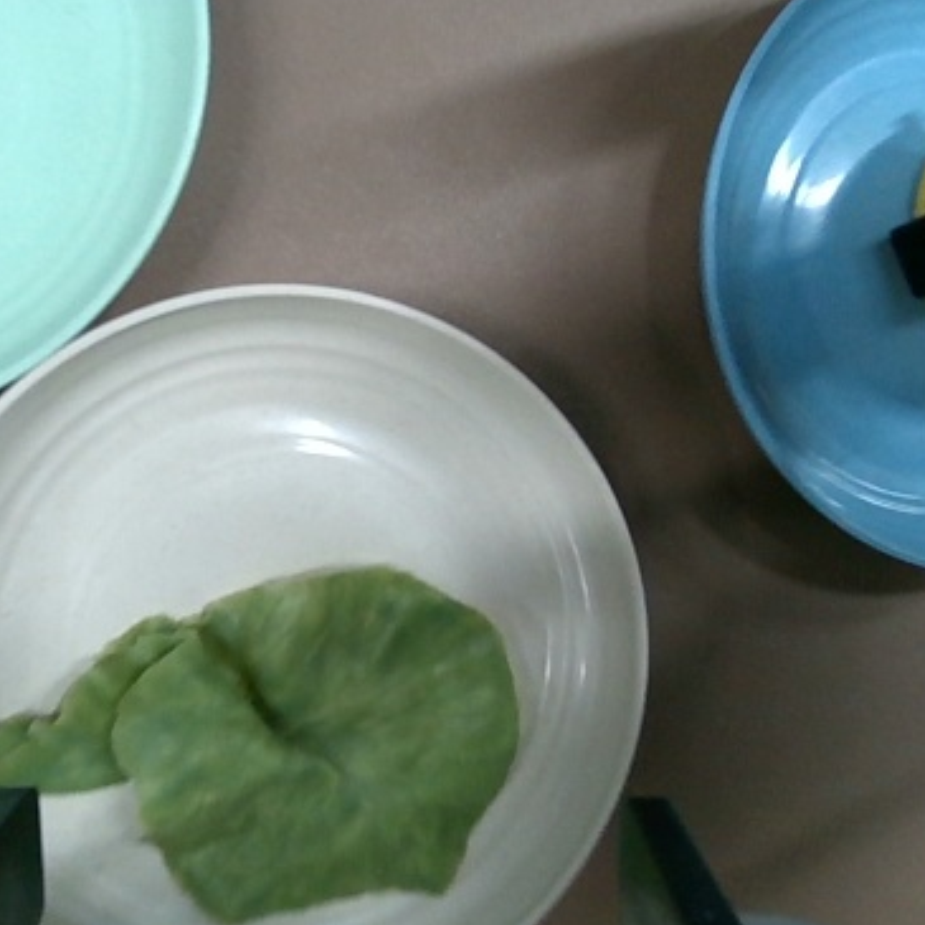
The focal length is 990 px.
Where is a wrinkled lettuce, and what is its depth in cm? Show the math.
Location: (297, 741)
Edge pixels: (217, 602), (266, 914)
Span in the image = √((266 - 217)² + (914 - 602)²) = 316 px
Physical span ≈ 8.8 cm
Distance = focal length · physical span / span in the image = 990 · 8.8 / 316 = 27.6 cm
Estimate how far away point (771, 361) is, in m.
0.295
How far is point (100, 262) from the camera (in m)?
0.244
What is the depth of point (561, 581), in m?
0.280
